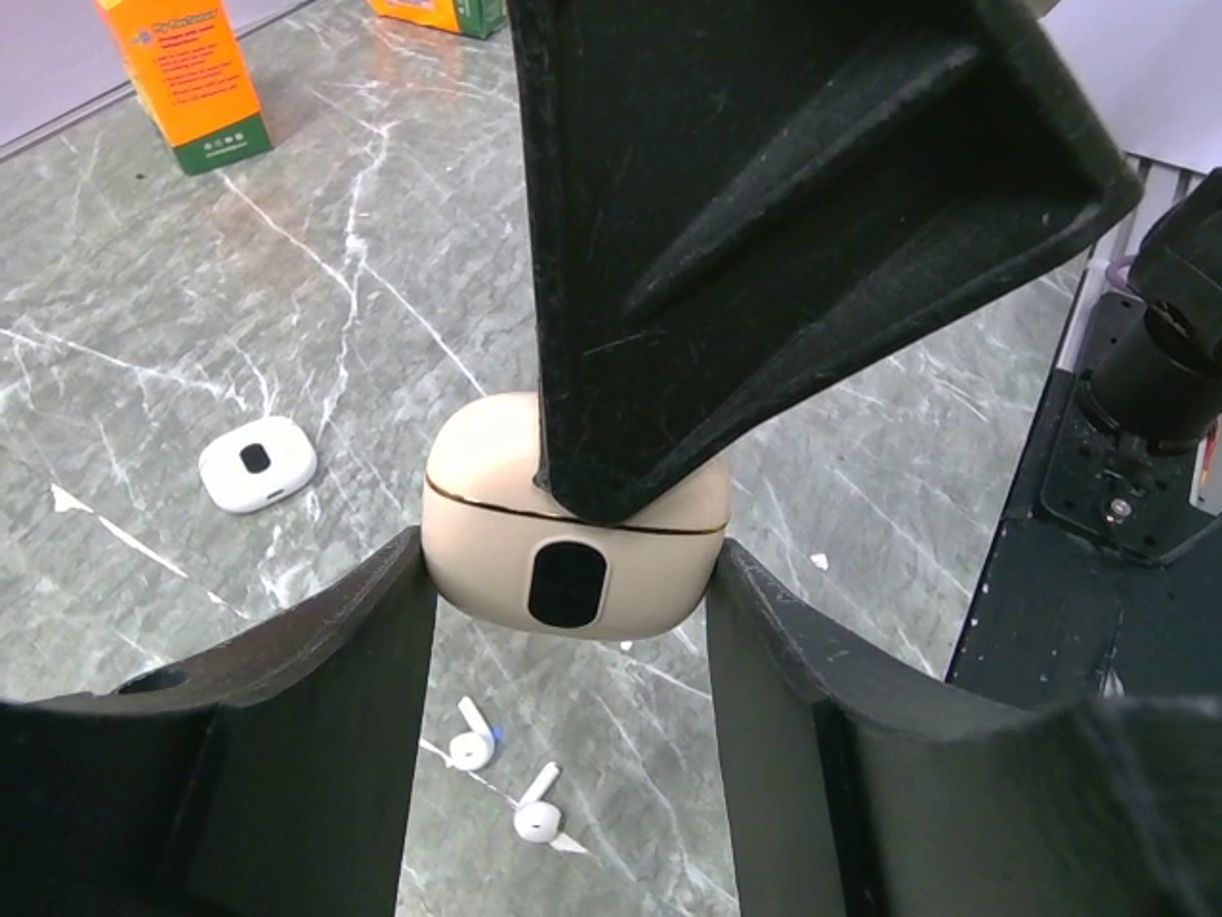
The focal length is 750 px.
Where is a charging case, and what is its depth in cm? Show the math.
Pixel: (516, 562)
Endpoints: (426, 477), (708, 578)
Apparent span = √((708 − 426)² + (578 − 477)²) = 300 px
Actual span ≈ 5.1 cm
Distance from the camera = focal length × actual span ÷ apparent span = 750 × 5.1 ÷ 300 = 12.7 cm
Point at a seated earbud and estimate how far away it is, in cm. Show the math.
Pixel: (472, 749)
Endpoints: (466, 770), (480, 712)
Apparent span = √((480 − 466)² + (770 − 712)²) = 60 px
Actual span ≈ 2.4 cm
Distance from the camera = focal length × actual span ÷ apparent span = 750 × 2.4 ÷ 60 = 30.0 cm
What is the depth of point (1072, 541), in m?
0.38
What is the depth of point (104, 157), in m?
0.55
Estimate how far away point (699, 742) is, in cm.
32.1
